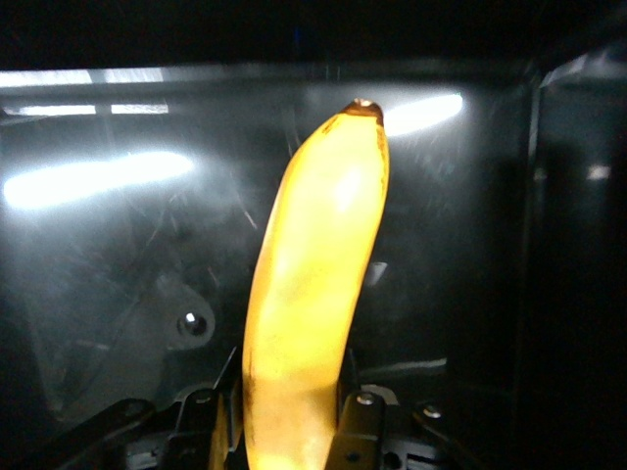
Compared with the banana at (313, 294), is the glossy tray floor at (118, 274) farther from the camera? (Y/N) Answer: Y.
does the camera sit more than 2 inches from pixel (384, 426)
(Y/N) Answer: Y.
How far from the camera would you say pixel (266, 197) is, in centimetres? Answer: Somewhere near 16.2 centimetres.
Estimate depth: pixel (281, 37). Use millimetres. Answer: Approximately 137 millimetres.
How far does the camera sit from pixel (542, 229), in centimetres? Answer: Looks like 15.8 centimetres.
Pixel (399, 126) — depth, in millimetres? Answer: Estimated at 158 millimetres.
